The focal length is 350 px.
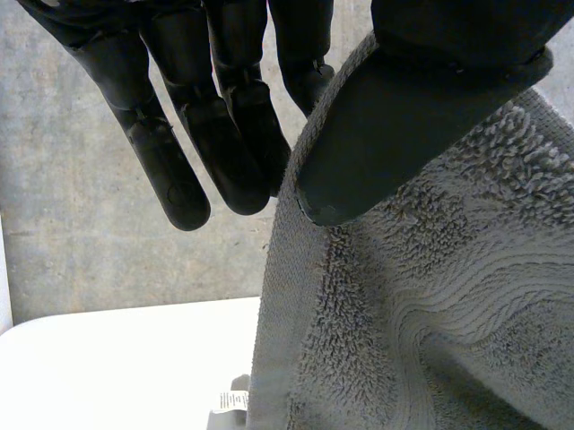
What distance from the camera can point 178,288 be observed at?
2.019 feet

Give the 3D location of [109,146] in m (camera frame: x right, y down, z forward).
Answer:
(-0.288, -0.116, 0.566)

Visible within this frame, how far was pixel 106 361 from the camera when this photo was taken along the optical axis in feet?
1.400

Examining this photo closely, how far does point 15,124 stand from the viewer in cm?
53.2

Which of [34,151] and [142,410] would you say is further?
[34,151]

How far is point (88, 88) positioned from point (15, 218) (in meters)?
0.234

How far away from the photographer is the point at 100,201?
571mm

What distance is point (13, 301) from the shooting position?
55.7 centimetres

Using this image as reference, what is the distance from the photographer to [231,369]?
0.401 metres

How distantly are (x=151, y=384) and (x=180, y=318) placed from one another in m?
0.181

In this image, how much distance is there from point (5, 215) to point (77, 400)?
35.3cm

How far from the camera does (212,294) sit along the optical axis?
63.0 centimetres

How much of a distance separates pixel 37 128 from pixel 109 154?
109 millimetres

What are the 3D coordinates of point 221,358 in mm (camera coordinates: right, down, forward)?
(-81, 172, 427)

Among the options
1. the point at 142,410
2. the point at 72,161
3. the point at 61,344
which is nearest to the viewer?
the point at 142,410

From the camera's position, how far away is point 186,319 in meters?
0.549

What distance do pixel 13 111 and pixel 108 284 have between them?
30.3 centimetres

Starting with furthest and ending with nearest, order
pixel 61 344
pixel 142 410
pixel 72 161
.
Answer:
pixel 72 161, pixel 61 344, pixel 142 410

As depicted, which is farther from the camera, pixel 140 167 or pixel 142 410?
pixel 140 167

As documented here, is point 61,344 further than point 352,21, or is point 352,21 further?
point 352,21

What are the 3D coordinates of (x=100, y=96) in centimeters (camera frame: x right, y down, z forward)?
(-29.7, -19.4, 55.5)

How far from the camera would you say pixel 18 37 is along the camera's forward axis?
0.521m

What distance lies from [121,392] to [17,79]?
485 mm
